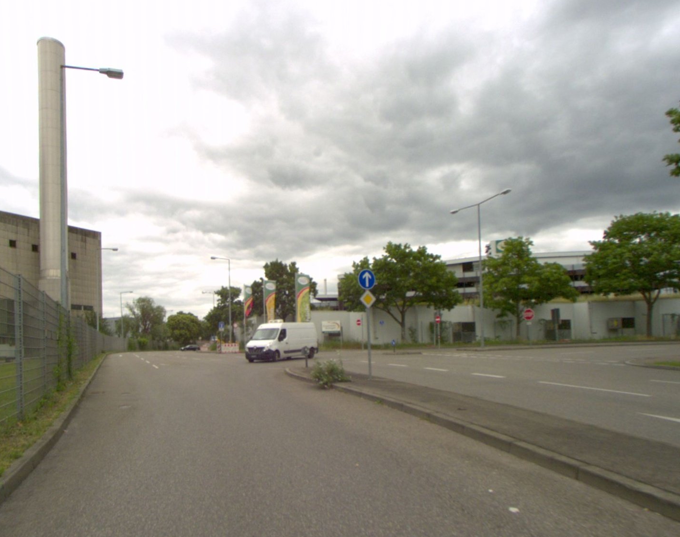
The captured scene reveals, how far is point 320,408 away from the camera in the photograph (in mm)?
9424

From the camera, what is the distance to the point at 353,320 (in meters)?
52.5

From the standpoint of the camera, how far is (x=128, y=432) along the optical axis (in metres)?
6.95

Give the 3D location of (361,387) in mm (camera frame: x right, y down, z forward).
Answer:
(533, 3329, 12235)

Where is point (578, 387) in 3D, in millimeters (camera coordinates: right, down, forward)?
(6223, 3288, 12875)

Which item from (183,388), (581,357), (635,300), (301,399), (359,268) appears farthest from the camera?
(635,300)

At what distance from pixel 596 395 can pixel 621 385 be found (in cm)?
315

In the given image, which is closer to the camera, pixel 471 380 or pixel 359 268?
pixel 471 380

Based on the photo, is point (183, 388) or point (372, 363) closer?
point (183, 388)

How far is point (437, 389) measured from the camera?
1281 cm

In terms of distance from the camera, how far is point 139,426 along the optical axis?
7379mm

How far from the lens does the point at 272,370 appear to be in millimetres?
20729

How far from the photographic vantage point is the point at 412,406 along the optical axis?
8881 mm

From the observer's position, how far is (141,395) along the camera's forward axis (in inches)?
463

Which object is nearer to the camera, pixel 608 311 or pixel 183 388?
pixel 183 388

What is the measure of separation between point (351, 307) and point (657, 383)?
32318mm

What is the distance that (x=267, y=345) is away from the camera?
25.2 meters

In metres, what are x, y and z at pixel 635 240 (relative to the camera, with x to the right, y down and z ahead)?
(27.93, -2.21, 50.30)

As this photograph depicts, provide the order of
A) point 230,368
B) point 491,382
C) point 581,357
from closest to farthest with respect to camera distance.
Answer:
point 491,382 < point 230,368 < point 581,357

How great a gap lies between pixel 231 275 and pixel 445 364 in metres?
34.7

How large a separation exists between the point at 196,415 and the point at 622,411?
836cm

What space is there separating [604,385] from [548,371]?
557 cm

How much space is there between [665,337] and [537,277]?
1461 cm
